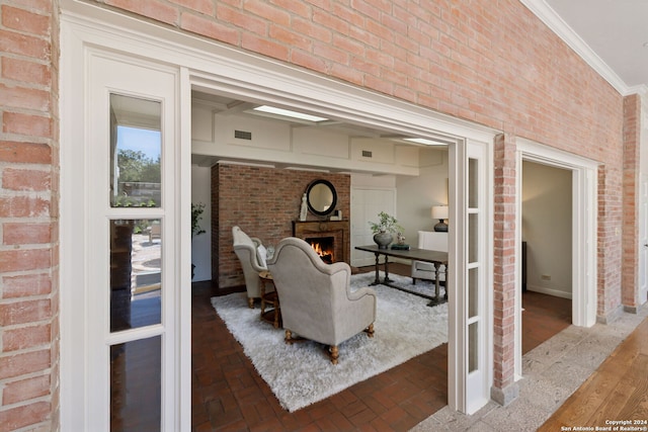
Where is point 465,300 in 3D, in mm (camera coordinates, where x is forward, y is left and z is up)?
(1999, -1002, -603)

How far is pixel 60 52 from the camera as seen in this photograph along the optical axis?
83 cm

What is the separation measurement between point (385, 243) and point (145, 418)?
462 centimetres

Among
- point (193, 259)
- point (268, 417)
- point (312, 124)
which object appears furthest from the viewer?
point (193, 259)

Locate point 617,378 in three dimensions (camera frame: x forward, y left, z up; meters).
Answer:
(2.44, -2.53, -1.41)

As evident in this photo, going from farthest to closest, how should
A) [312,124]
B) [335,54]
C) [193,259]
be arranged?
1. [193,259]
2. [312,124]
3. [335,54]

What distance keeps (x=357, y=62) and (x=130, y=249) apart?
4.09ft

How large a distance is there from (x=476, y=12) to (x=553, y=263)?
4.48 m

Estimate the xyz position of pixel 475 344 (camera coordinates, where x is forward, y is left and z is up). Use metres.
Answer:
(2.15, -1.15, -0.98)

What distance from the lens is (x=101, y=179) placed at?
90 centimetres

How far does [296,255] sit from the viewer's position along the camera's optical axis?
2.58 meters

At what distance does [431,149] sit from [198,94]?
17.8ft

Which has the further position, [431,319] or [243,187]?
[243,187]

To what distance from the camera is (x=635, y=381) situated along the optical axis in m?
2.39

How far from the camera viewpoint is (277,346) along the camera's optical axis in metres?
2.88

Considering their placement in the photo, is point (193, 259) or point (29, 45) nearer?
point (29, 45)

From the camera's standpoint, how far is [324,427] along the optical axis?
6.13 feet

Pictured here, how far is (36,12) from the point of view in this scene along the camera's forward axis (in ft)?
2.41

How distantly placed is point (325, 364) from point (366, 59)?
2.44 meters

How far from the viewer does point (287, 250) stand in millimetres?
2650

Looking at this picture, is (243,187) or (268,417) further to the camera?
(243,187)

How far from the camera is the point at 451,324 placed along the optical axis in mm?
2080

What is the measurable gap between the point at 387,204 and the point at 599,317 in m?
4.75
